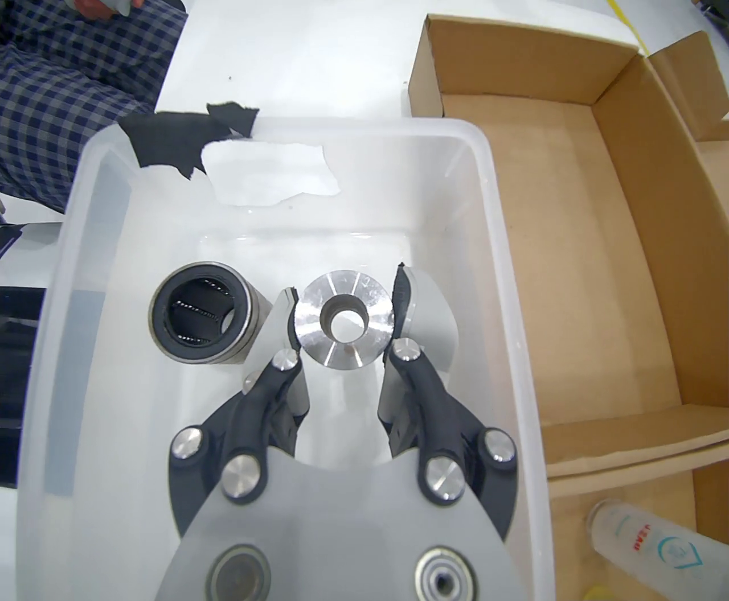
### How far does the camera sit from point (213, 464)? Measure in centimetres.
6.7

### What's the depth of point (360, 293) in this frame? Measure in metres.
0.108

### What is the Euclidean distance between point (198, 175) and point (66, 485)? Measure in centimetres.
16.1

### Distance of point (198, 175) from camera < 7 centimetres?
No.

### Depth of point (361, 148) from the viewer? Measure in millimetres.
142

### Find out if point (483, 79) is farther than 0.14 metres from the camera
Yes.

